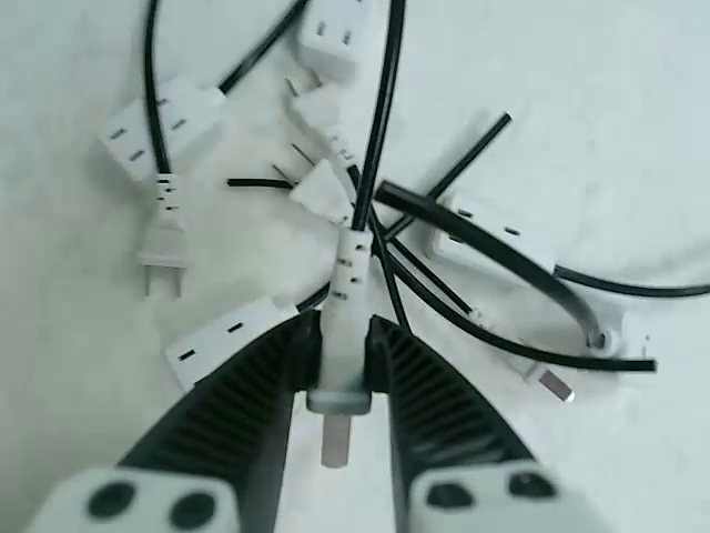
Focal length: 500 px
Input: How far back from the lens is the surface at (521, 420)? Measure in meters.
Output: Approximately 0.225 meters.
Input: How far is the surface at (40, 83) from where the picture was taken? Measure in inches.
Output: Approximately 9.4 inches.
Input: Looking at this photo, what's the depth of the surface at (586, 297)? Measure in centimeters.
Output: Approximately 22.9 centimeters.
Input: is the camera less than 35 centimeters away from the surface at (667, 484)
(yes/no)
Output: Yes.
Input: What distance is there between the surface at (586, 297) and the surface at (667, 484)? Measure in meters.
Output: Approximately 0.090 meters.
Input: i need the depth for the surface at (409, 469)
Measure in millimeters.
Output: Approximately 82 millimeters.
